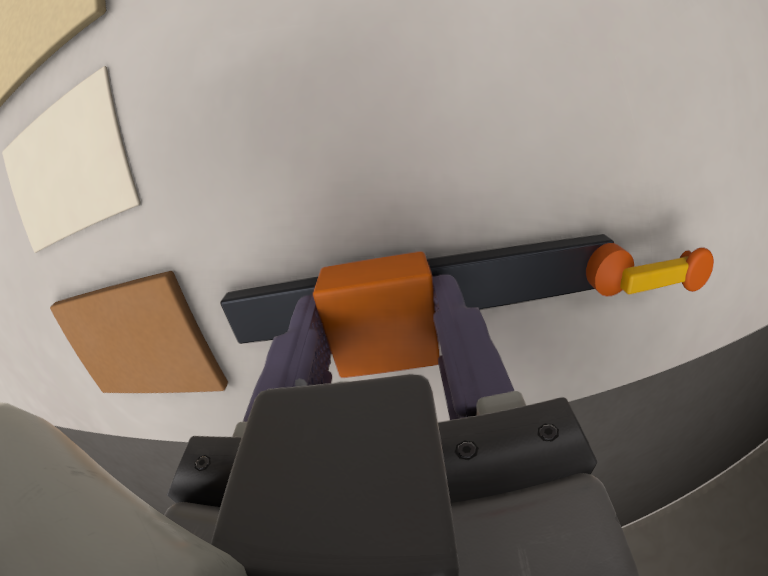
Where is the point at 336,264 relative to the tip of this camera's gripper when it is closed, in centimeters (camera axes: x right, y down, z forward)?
(-2.2, -2.3, 1.8)

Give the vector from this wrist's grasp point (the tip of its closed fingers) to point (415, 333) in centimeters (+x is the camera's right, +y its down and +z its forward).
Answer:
(1.6, 1.0, -0.8)

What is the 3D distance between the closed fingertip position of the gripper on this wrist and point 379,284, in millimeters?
24

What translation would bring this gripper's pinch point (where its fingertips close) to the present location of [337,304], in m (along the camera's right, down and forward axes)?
(-0.017, -0.004, -0.016)

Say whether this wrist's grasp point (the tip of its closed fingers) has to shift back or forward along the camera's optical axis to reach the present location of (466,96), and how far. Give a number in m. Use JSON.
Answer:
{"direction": "back", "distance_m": 0.023}

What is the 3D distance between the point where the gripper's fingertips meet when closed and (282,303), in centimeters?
5.2

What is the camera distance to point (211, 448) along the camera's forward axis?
7.0 centimetres

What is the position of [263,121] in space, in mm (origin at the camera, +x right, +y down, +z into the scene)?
(-56, -77, 139)

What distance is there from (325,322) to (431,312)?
4.6 centimetres

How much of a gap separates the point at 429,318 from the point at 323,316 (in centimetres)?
4.6

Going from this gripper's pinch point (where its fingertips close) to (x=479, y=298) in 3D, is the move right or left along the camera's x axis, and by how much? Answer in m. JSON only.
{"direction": "right", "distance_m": 0.052}

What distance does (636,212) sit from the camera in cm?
16.1

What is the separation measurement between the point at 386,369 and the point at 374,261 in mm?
51

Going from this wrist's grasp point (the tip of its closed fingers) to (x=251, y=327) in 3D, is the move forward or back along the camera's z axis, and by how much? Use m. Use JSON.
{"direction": "forward", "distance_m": 0.020}

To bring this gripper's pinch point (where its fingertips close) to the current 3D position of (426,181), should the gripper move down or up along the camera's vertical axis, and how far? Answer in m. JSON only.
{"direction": "up", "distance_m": 0.061}

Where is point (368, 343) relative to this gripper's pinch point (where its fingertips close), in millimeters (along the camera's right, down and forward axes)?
(-5, 14, -6)

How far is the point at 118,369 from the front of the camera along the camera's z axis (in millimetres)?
202

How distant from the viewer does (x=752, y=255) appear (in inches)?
6.85

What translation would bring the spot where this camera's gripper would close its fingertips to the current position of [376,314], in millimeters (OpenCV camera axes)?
(-1, 1, -14)

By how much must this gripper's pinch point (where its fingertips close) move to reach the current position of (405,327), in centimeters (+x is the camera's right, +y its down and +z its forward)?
(1.1, 0.7, -1.0)
